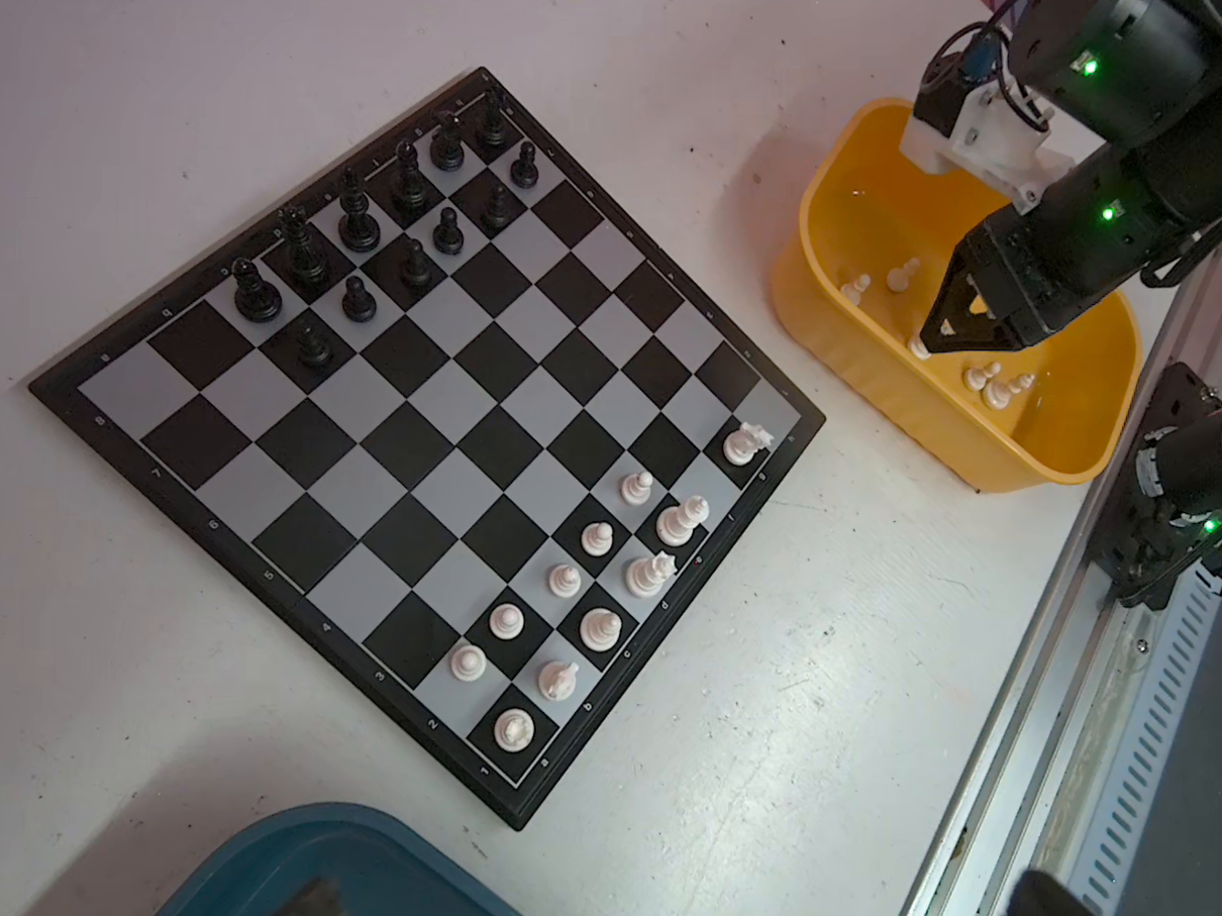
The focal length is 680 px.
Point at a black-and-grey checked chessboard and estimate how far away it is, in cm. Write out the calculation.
Location: (393, 484)
Endpoints: (252, 224), (680, 614)
Size in the image = sqrt((680 - 252)**2 + (614 - 224)**2) = 579 px
True size ~ 28.5 cm
Depth = focal length * true size / size in the image = 680 * 28.5 / 579 = 33.5 cm
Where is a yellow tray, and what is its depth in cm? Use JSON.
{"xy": [884, 210], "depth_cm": 48.9}
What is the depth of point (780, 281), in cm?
42.5
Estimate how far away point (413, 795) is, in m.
0.321
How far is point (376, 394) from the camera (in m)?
0.339
